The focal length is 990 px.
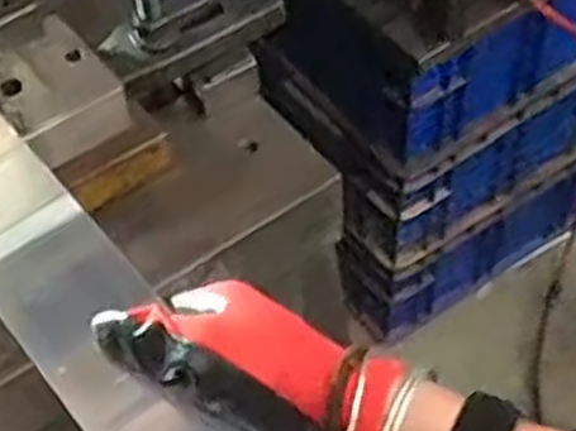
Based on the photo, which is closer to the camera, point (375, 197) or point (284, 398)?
point (284, 398)

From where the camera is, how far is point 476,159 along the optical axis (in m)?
1.130

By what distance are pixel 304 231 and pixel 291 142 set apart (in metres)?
0.056

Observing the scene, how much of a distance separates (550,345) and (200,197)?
85.1 centimetres

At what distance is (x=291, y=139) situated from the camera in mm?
598

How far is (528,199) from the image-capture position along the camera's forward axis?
1269 mm

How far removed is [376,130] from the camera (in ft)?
3.426

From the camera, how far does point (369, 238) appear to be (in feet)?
3.899

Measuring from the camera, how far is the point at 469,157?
111.6cm

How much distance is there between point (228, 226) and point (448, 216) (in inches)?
25.13

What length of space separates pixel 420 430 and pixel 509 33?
706 mm

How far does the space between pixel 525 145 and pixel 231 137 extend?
2.194 feet

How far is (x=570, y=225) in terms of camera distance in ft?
4.497

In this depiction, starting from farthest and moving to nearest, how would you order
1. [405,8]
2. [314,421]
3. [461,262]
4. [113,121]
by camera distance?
[461,262] > [405,8] > [113,121] > [314,421]

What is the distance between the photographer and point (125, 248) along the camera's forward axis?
1.854 ft

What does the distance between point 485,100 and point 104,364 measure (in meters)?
0.720

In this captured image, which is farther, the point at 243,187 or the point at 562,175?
the point at 562,175

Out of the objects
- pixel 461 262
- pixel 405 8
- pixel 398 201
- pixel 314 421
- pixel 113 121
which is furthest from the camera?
pixel 461 262

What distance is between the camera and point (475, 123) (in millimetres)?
1082

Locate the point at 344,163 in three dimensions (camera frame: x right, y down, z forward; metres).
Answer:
(0.066, -0.059, 1.151)

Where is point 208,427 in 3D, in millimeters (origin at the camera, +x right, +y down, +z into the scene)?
(-34, 90, 414)

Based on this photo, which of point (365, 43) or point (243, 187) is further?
point (365, 43)

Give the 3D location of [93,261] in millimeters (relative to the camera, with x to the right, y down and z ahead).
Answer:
(-92, 22, 472)
